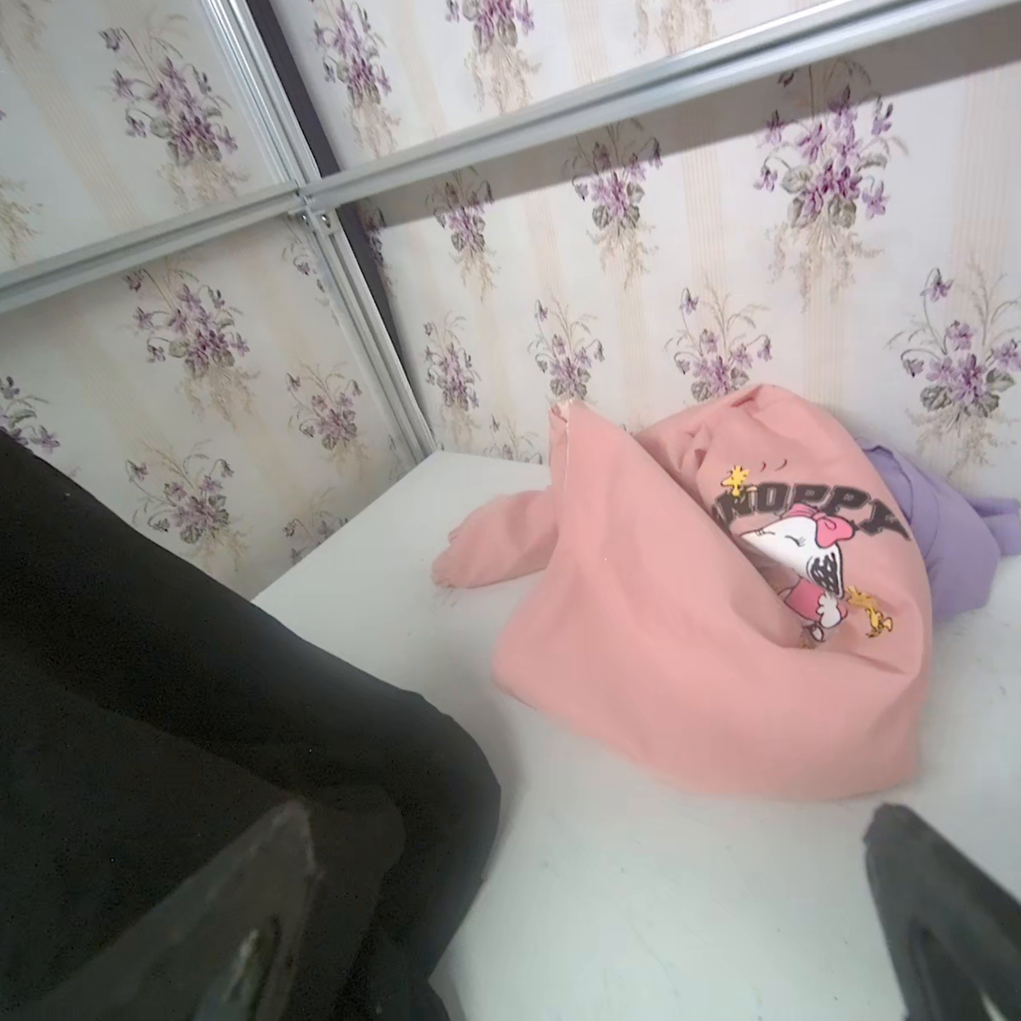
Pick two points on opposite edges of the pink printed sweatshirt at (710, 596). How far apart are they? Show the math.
True size ≈ 30.9 cm
Endpoints: (628, 757), (810, 403)
Apparent size = √((810 - 628)² + (757 - 403)²) = 398 px
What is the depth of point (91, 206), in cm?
61.8
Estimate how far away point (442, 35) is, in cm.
63.2
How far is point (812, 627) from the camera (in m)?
0.420
